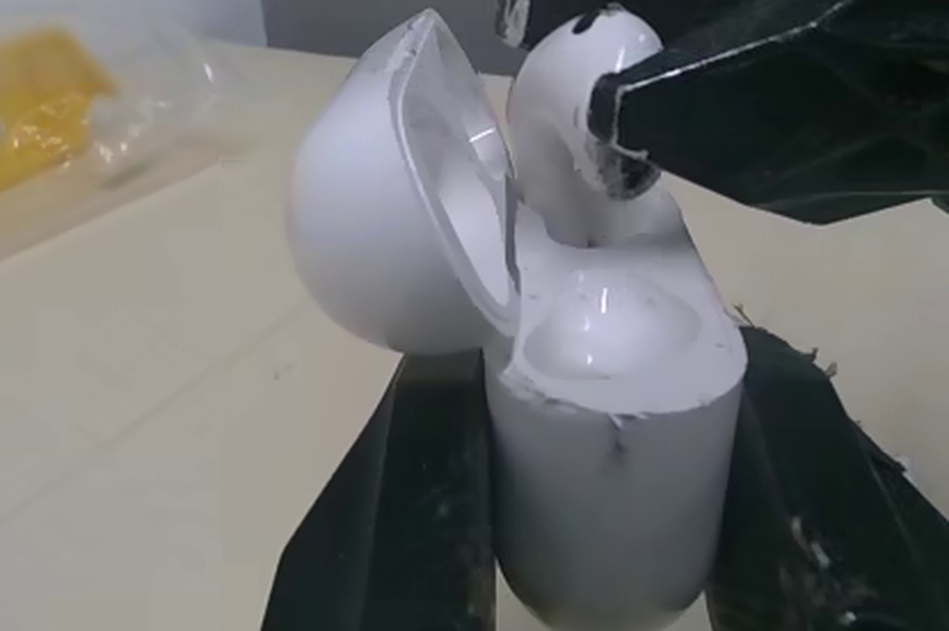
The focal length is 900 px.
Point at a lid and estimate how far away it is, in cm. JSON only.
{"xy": [405, 188], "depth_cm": 6.4}
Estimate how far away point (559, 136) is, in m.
0.075
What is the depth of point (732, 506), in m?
0.068
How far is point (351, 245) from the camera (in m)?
0.067
